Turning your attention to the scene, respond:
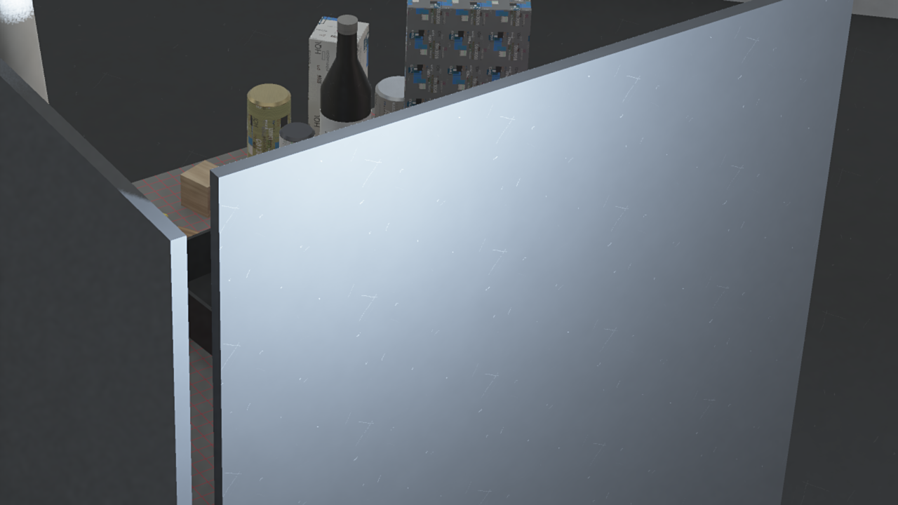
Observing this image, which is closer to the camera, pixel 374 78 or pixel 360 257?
pixel 360 257

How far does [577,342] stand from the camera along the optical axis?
10.954ft

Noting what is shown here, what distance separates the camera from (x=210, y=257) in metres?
3.676

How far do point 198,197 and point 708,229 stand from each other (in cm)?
83.4

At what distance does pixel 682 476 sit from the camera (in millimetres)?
3617

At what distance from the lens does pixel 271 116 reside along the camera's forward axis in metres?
3.870

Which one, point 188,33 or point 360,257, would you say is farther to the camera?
point 188,33

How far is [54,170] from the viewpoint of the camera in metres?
3.074

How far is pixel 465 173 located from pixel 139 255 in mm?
408

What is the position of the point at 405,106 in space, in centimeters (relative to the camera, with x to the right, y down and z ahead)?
(-6.5, -21.6, 379.8)

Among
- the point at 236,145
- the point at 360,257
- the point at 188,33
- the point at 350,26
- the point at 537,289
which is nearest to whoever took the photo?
the point at 360,257

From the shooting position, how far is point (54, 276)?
3.176 meters

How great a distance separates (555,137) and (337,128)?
0.717 metres

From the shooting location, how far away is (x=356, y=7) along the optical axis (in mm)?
6160

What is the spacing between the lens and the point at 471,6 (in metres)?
3.715

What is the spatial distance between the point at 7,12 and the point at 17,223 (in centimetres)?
29.2

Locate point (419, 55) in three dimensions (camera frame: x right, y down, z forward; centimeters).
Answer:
(-4.3, -28.9, 375.0)
